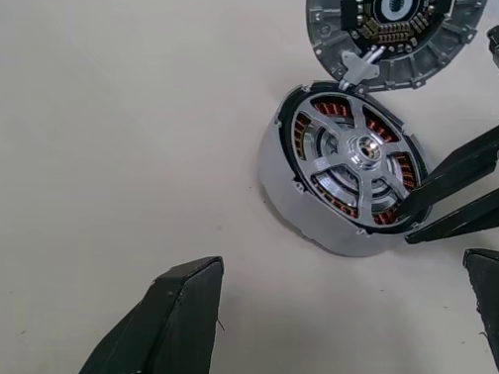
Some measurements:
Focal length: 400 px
Where would you grab the round motor housing, its left or right side, to pull it in toward the middle of the image?
Options: left | right
=> left
If the camera pans right, will the round motor housing drift toward the middle of the frame?
Options: no | yes
=> yes
If the picture loses rows of pixels from its top, does the round motor housing outlast the lid?
Options: yes | no
=> yes
